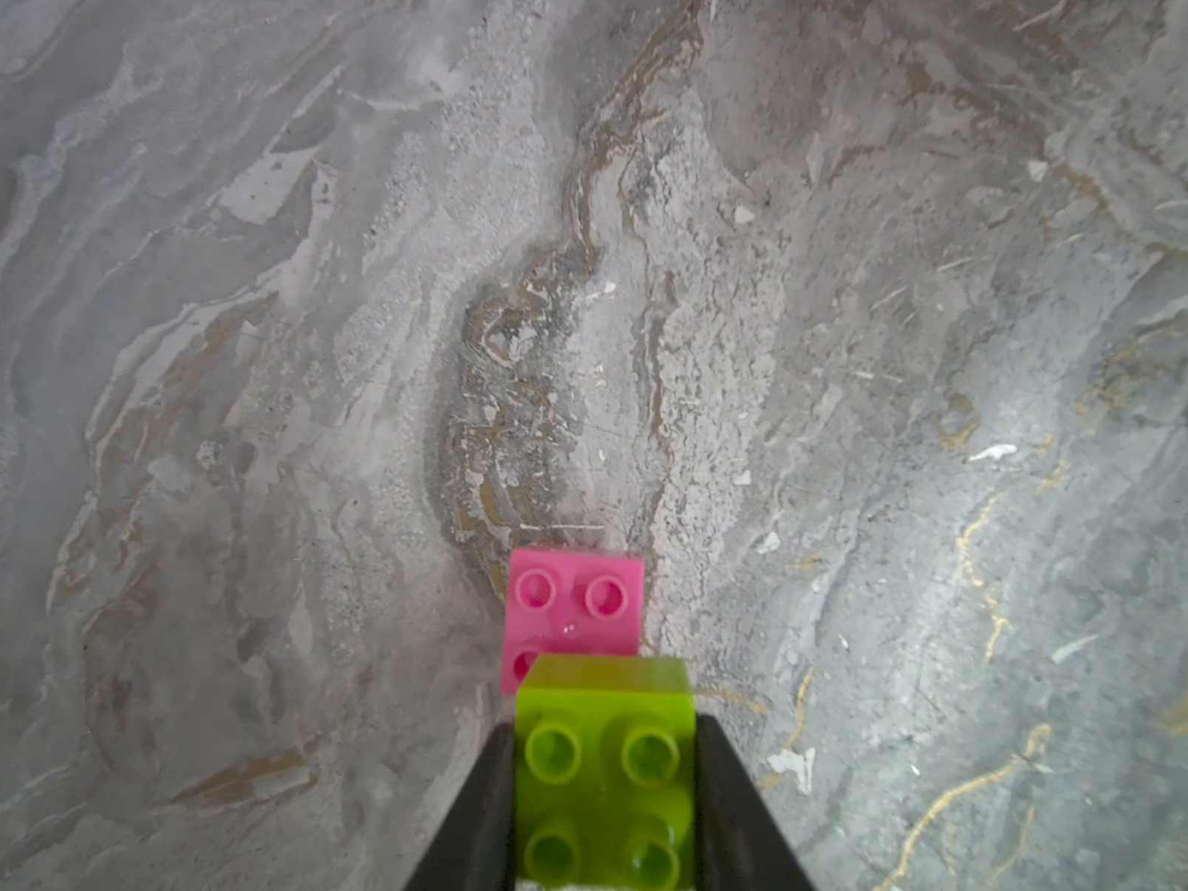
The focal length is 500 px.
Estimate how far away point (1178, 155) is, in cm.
14.6
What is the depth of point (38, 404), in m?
0.174
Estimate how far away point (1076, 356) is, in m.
0.145
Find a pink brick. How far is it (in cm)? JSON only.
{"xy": [575, 593], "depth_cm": 10.8}
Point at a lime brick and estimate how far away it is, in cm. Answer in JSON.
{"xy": [604, 810], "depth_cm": 8.1}
